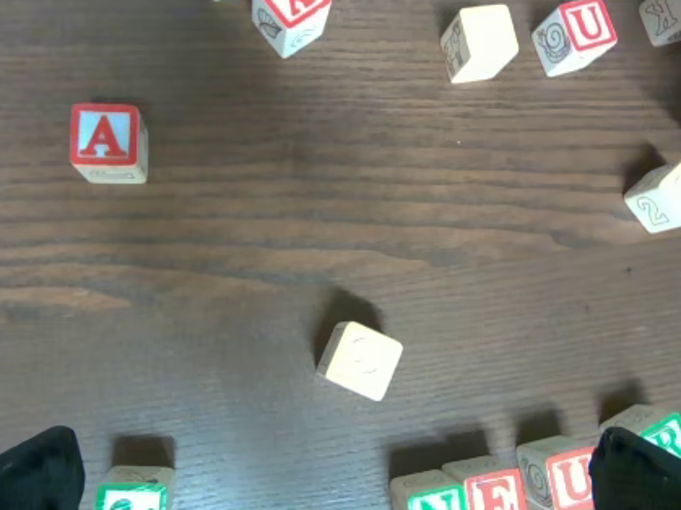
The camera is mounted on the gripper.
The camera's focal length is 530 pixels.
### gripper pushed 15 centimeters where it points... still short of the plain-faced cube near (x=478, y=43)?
Yes.

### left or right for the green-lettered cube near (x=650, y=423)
Right.

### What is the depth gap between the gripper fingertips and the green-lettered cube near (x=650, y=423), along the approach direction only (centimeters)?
14.8 centimeters.

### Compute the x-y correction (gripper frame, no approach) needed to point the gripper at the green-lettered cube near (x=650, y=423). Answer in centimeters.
Right: 17.3 centimeters and down: 12.5 centimeters.

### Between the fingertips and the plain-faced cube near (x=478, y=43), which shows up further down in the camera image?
The fingertips.

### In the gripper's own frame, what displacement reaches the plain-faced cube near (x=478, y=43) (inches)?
Right: 3.2 inches, up: 2.3 inches and forward: 9.5 inches.

